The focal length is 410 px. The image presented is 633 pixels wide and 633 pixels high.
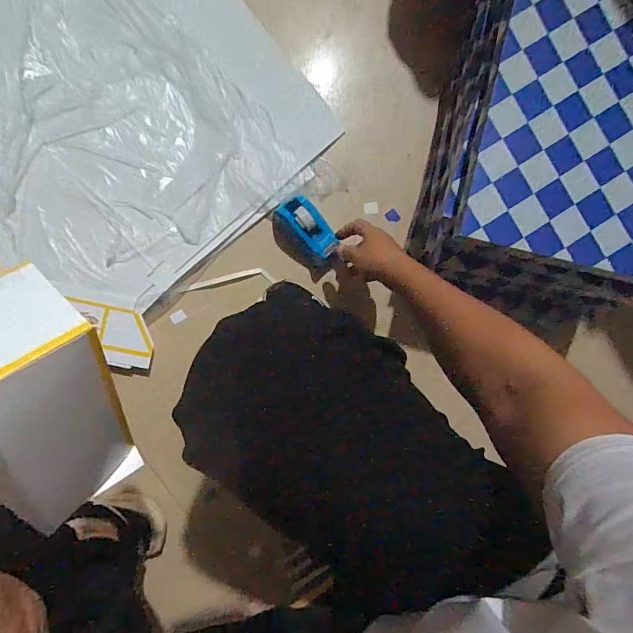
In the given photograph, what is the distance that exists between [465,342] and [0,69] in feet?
2.395

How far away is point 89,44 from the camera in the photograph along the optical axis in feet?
2.047

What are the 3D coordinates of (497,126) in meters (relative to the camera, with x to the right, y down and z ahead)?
(0.210, -0.220, 0.492)

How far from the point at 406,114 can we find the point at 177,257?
1.477 feet

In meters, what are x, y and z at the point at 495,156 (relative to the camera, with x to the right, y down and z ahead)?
(0.207, -0.184, 0.488)

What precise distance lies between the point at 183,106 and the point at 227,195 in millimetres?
145

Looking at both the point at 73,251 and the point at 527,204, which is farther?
the point at 73,251

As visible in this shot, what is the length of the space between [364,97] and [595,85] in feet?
1.114

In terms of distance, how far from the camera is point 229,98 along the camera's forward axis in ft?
2.110

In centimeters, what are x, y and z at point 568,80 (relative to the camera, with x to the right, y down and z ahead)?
(29.6, -27.7, 50.3)

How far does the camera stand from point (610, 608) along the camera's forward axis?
0.543ft

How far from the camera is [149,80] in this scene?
634mm

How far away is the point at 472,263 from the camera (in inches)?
22.03

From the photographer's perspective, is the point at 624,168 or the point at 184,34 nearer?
the point at 624,168

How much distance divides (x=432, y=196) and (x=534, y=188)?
0.565ft

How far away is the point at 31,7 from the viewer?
0.614 meters

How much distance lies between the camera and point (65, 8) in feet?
2.039

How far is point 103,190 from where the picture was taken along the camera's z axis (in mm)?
634

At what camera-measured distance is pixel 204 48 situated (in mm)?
632

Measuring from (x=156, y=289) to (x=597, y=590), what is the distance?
617mm

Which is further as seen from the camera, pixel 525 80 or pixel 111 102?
pixel 111 102
